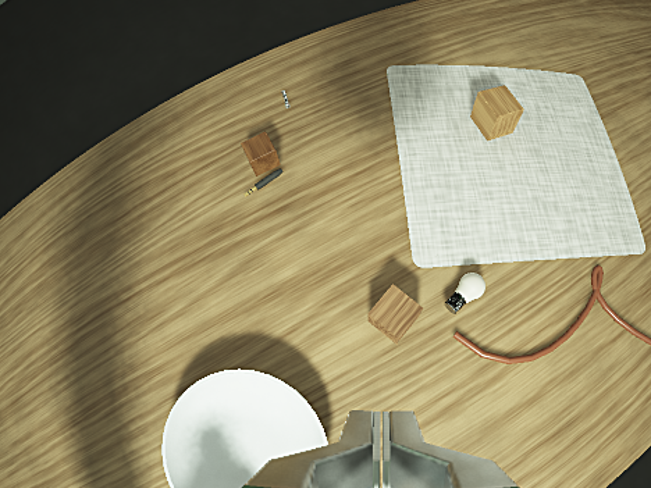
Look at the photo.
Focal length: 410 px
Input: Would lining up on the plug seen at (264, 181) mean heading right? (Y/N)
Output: N
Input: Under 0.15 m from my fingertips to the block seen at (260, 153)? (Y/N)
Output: N
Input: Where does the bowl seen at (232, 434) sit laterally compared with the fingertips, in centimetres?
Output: 12.5 cm left.
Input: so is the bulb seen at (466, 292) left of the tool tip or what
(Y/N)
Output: N
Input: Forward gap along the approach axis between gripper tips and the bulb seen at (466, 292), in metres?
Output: 0.213 m more.
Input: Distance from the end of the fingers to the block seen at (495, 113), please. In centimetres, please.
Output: I'd put it at 34.2 cm.
